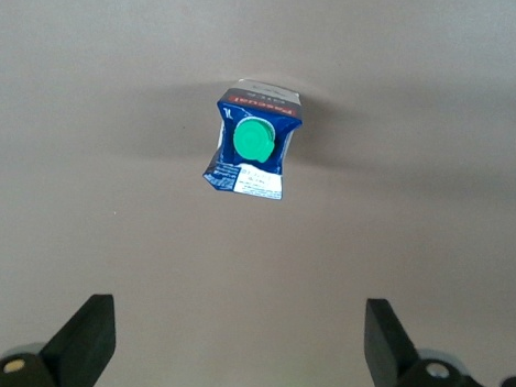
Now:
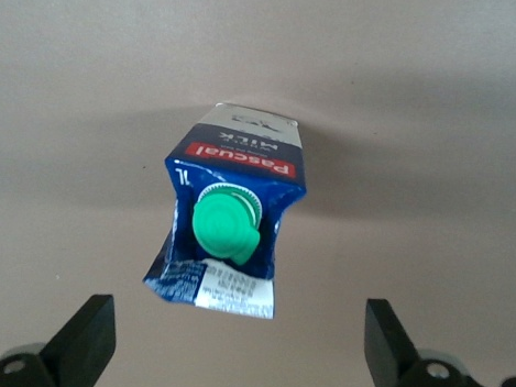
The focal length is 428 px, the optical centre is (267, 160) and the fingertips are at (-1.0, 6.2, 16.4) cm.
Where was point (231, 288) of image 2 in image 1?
[256, 181]
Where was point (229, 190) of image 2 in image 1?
[255, 121]
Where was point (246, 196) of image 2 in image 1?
[266, 124]
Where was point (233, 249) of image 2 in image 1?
[258, 154]
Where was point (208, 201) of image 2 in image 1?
[243, 126]
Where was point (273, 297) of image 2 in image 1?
[281, 186]
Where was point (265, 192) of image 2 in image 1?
[277, 123]
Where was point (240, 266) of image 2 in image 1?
[262, 164]
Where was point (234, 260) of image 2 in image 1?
[259, 160]
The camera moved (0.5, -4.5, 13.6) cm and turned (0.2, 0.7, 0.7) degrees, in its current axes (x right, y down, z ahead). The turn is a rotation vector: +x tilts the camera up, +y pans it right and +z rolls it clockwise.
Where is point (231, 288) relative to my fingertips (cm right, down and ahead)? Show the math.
In image 1: (256, 181)
Lens distortion: small
Corrected for the turn = (256, 181) rotated by (-0.2, -0.7, -0.7) degrees = (251, 183)
Disparity in y = 183 - 288 = -105 px
Pixels from centre = 183 - 160 = 23 px
Depth = (focal length * move down - pixels from centre * move ahead) / disparity = (428 * (-4.5) - 23 * 13.6) / (-105) = (-1926 - 312.8) / (-105) = -2238.8 / (-105) = 21.3 cm
Right of the camera = (x - centre x) * depth / focal length = (231 - 267) * 21.3 / 428 = -1.8 cm
Down from the camera = (y - centre y) * depth / focal length = (288 - 160) * 21.3 / 428 = 6.4 cm
Offset = (right, down, depth) - fingertips = (-1.8, 6.4, 21.3) - (-1.0, 6.2, 16.4) = (-0.8, 0.2, 4.9) cm
Between the fingers? no
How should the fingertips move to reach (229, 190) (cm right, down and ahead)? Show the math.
In image 1: (255, 121)
Lens distortion: small
Corrected for the turn = (255, 121) rotated by (-0.2, -0.7, -0.7) degrees = (249, 123)
Disparity in y = 123 - 190 = -67 px
Pixels from centre = 123 - 160 = -37 px
Depth = (focal length * move down - pixels from centre * move ahead) / disparity = (428 * (-4.5) - (-37) * 13.6) / (-67) = (-1926 - (-503.2)) / (-67) = -1422.8 / (-67) = 21.2 cm
Right of the camera = (x - centre x) * depth / focal length = (229 - 267) * 21.2 / 428 = -1.9 cm
Down from the camera = (y - centre y) * depth / focal length = (190 - 160) * 21.2 / 428 = 1.5 cm
Offset = (right, down, depth) - fingertips = (-1.9, 1.5, 21.2) - (-1.0, 6.2, 16.4) = (-0.9, -4.7, 4.8) cm
Between the fingers? no
